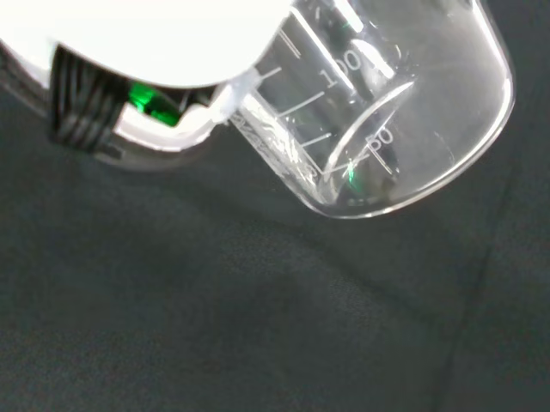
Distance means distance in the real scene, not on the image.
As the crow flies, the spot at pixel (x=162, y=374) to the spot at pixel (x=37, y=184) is 3.9 inches.
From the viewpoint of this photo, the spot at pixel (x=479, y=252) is 12.5 inches away.
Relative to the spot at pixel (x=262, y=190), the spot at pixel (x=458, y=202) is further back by 2.0 inches.
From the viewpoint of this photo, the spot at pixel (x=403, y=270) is 11.6 inches away.
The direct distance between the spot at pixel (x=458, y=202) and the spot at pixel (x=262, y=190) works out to 5.0 inches.
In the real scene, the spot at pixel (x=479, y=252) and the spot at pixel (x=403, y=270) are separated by 2.2 inches, point to point.
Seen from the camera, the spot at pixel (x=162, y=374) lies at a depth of 9.3 inches.
